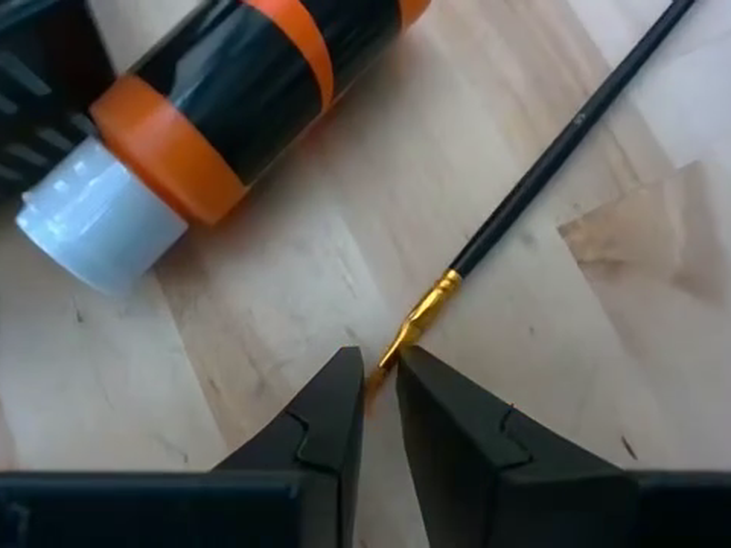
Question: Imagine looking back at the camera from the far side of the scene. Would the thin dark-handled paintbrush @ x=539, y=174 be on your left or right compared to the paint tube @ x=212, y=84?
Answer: left

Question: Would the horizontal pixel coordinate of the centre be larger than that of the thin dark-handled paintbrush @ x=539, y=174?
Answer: no

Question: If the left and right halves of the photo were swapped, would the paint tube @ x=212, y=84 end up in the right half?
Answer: yes

